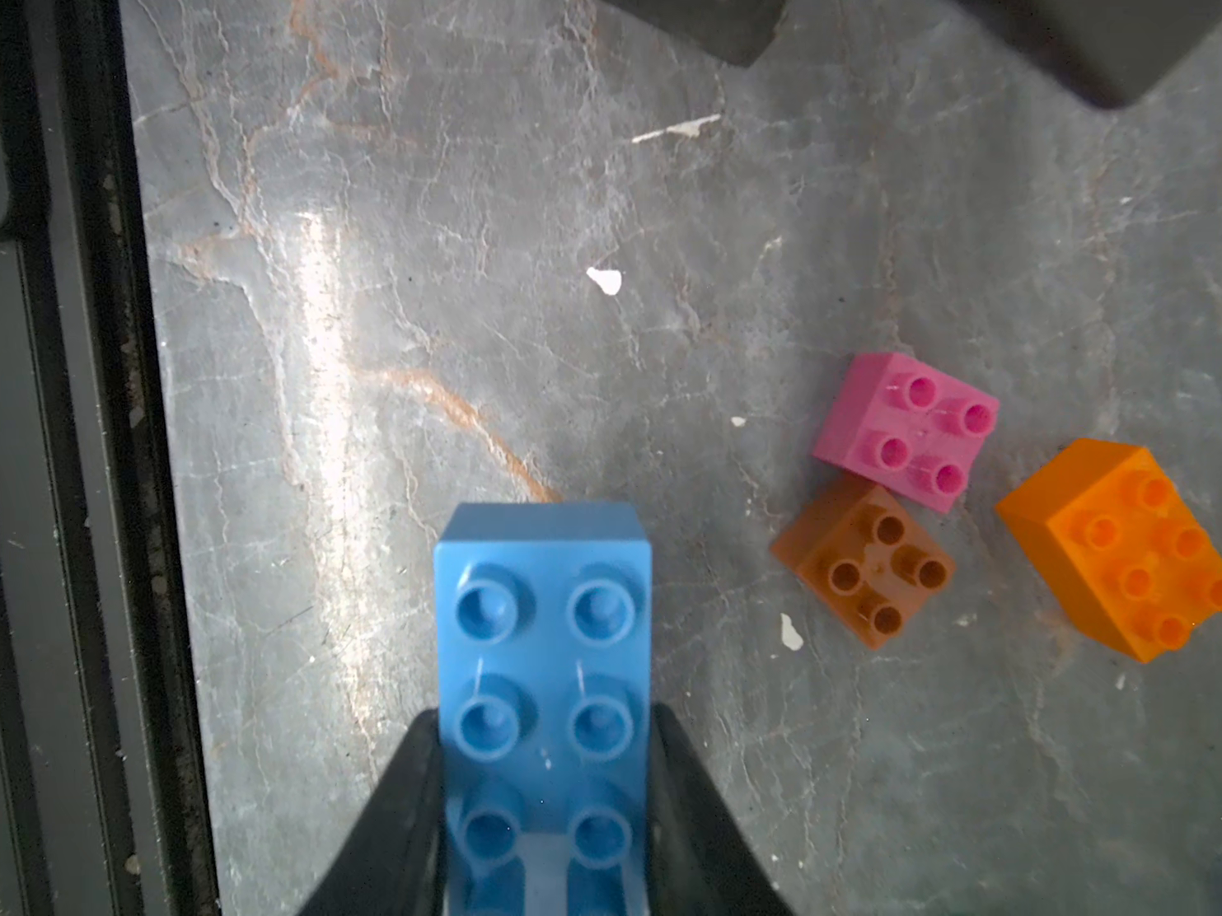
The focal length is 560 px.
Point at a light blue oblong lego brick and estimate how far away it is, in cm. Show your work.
Pixel: (541, 614)
Edge pixels: (438, 709), (649, 709)
Apparent size = 649 - 438 = 211 px
True size ≈ 3.0 cm
Depth = focal length * true size / apparent size = 560 * 3.0 / 211 = 8.0 cm
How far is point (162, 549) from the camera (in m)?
0.175
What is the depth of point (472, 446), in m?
0.168
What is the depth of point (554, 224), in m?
0.162
